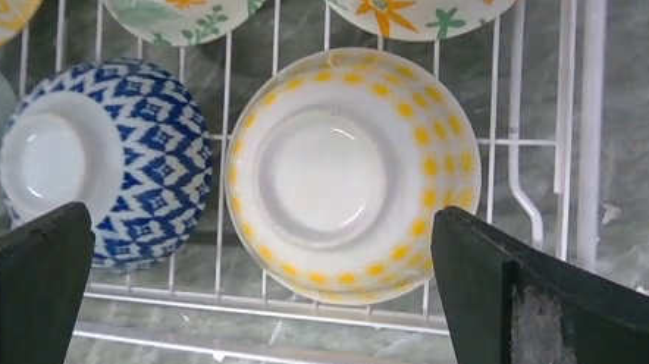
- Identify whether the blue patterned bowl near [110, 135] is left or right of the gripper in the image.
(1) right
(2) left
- (2)
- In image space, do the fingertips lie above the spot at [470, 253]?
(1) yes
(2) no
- (1)
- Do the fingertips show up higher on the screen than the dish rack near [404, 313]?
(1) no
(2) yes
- (2)
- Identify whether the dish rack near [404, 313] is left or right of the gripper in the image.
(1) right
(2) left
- (1)
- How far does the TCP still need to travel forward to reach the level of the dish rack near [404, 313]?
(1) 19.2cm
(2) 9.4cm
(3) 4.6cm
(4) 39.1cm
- (3)
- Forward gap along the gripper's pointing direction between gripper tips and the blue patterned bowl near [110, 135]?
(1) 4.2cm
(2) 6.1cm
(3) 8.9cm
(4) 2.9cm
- (3)
